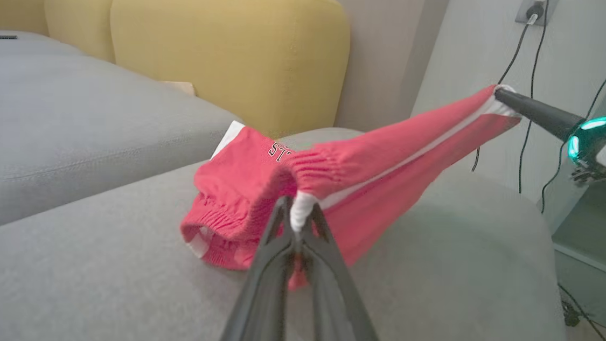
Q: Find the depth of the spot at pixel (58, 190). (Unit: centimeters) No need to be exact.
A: The spot at pixel (58, 190) sits about 39 cm away.
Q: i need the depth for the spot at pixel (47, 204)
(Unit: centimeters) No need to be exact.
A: Roughly 38 cm from the viewpoint.
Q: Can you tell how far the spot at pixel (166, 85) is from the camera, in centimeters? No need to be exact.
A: That's 85 cm.
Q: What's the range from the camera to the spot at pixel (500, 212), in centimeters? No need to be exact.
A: Roughly 41 cm.
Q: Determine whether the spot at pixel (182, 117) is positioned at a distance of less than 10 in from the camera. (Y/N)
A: N
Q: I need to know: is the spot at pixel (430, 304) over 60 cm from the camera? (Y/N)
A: N
